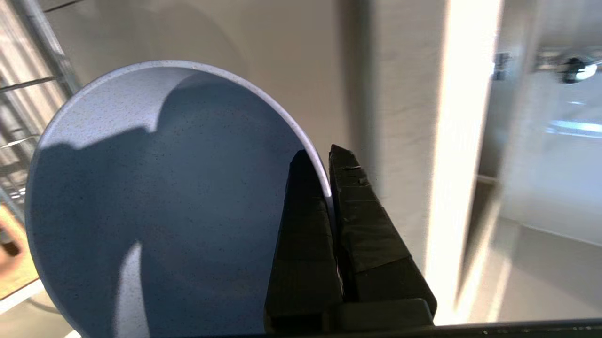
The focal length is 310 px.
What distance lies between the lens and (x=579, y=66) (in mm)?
609

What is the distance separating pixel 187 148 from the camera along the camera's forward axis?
0.448ft

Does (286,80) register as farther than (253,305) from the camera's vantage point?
Yes

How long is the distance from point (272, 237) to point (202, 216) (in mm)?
35

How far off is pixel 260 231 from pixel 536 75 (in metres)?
0.790

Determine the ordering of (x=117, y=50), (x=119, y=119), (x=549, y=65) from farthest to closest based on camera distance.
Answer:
1. (x=549, y=65)
2. (x=117, y=50)
3. (x=119, y=119)

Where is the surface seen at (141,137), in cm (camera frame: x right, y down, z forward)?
(-6.8, -1.6, 13.1)

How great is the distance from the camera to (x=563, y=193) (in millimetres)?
724

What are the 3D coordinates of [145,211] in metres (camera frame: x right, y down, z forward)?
(-0.071, 0.018, 0.141)

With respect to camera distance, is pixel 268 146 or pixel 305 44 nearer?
pixel 268 146

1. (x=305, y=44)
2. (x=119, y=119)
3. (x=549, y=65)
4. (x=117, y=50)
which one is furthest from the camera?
(x=549, y=65)

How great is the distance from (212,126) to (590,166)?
2.864ft

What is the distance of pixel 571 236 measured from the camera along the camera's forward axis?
2.393 feet

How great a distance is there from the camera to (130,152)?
132 millimetres

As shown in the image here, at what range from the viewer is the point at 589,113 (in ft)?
2.084

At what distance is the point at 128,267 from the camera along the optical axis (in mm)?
133

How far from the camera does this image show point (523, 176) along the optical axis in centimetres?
76.5

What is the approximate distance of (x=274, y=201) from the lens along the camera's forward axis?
0.459 feet

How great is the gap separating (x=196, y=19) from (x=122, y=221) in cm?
22.1

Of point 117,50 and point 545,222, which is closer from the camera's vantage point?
point 117,50

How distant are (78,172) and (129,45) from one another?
0.319 metres

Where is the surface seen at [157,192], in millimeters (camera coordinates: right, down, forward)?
(-66, 9, 142)

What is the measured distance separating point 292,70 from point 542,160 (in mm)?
761
